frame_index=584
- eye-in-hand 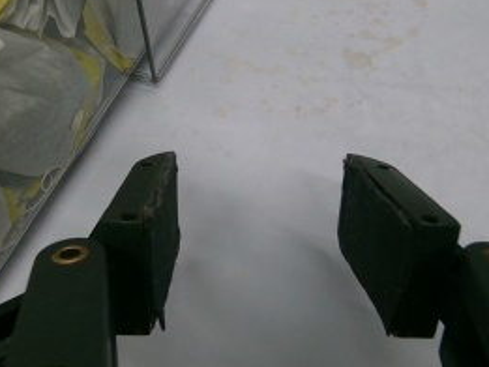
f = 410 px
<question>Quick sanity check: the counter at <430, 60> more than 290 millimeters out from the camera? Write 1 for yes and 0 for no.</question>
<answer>0</answer>
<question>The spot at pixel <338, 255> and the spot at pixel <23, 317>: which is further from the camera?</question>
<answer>The spot at pixel <338, 255>.</answer>
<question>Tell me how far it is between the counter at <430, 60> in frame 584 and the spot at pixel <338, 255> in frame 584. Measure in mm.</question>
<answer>About 93 millimeters.</answer>
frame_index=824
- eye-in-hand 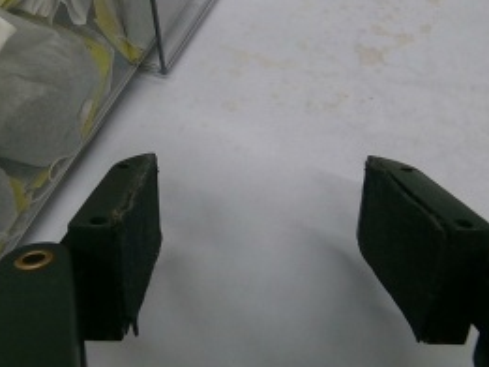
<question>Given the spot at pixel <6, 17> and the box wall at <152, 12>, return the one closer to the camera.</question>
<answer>The spot at pixel <6, 17>.</answer>
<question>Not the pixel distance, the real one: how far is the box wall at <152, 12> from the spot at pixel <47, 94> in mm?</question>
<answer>About 41 millimeters.</answer>
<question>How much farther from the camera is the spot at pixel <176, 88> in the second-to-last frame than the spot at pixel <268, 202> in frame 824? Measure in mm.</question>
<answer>26 millimeters.</answer>
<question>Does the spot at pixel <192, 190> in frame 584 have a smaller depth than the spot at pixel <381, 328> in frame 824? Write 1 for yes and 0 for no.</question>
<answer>0</answer>
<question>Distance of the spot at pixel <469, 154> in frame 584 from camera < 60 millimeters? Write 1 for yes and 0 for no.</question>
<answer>0</answer>
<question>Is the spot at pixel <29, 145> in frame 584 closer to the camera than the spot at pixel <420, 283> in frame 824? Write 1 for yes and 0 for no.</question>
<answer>0</answer>
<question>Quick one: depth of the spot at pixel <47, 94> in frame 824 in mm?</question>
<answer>About 101 millimeters.</answer>
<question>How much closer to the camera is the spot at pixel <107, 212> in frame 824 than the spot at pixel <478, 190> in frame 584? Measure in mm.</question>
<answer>60 millimeters.</answer>
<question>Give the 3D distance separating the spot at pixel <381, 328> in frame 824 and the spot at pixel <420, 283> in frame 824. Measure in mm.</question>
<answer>About 34 millimeters.</answer>
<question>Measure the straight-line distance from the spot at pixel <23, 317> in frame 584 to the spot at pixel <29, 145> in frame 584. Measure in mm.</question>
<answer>About 64 millimeters.</answer>
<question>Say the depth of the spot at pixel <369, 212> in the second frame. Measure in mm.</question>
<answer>About 95 millimeters.</answer>
